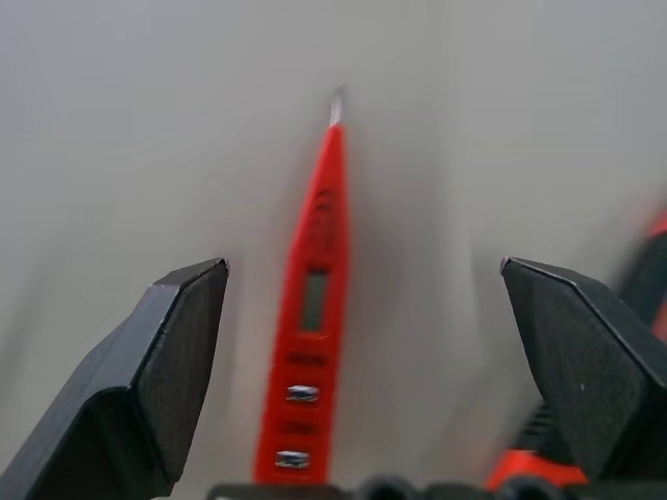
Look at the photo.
Find a small orange tester screwdriver and give the pixel. (Use "None" if it's out of view.)
Answer: 313,313
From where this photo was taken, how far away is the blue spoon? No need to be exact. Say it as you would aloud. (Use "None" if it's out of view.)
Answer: None
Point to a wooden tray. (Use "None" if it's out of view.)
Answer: None
